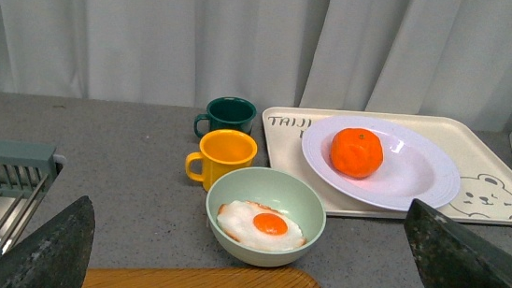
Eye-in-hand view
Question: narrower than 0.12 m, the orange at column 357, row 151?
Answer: yes

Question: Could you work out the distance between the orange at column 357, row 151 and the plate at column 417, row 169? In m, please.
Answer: ~0.132 m

